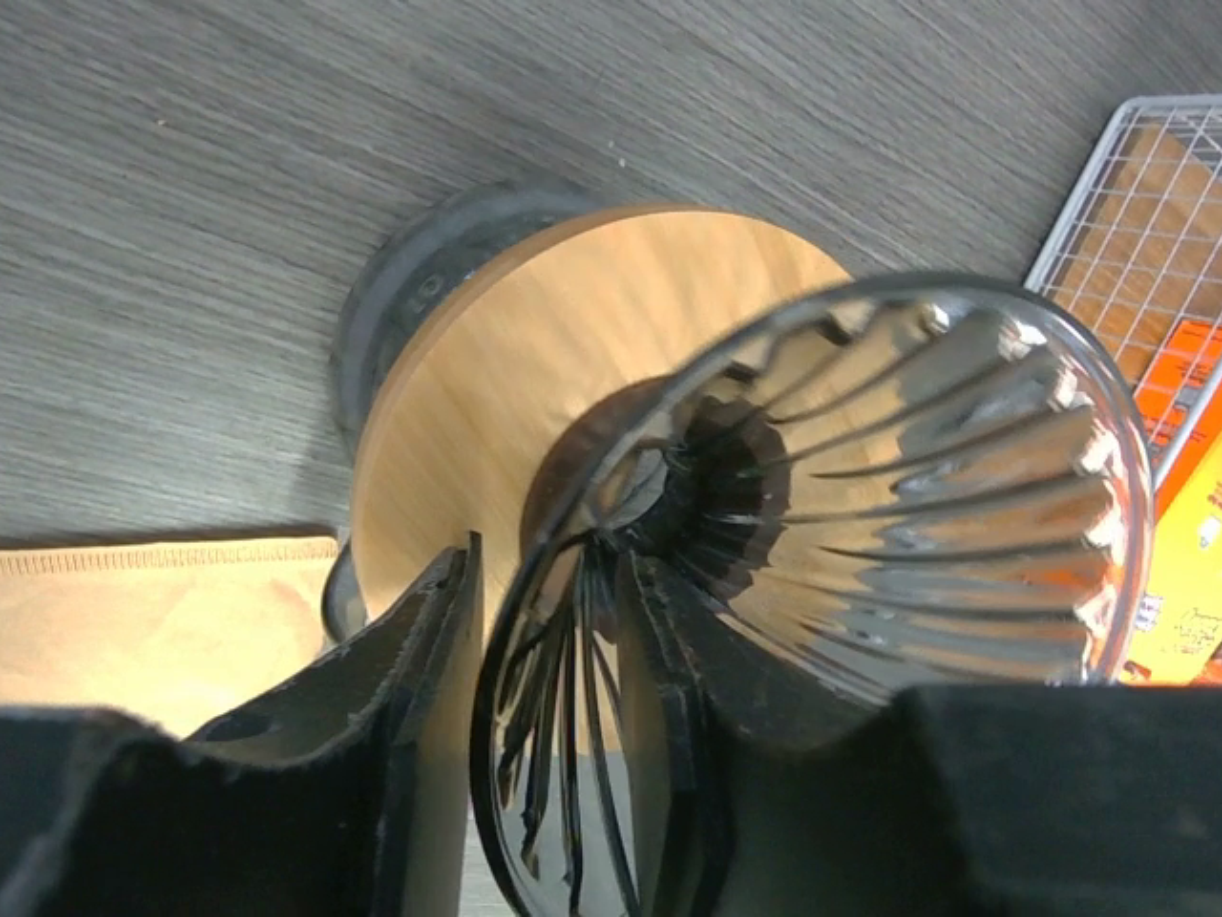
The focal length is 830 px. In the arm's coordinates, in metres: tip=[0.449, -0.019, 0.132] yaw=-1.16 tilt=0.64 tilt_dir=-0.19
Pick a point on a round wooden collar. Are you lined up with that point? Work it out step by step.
Round wooden collar: at (526, 363)
Where the gripper would land, going straight down: (553, 562)
Offset right in the image ~ -0.001 m
Offset up in the image ~ 0.034 m
Image right, in the arm's axes = (cos(yaw), sin(yaw)) = (cos(-1.16), sin(-1.16)) = (0.399, -0.917)
Image up, in the arm's axes = (-sin(yaw), cos(yaw)) = (0.917, 0.399)
Move = offset right * image right + offset up * image up = -0.001 * (0.399, -0.917) + 0.034 * (0.917, 0.399) = (0.031, 0.014) m
Goal = tip + move = (0.449, -0.019) + (0.031, 0.014) = (0.480, -0.005) m
Distance to move = sqrt(0.031**2 + 0.014**2) = 0.034 m
Lined up (within 0.02 m)? 0.034 >= 0.02, so no
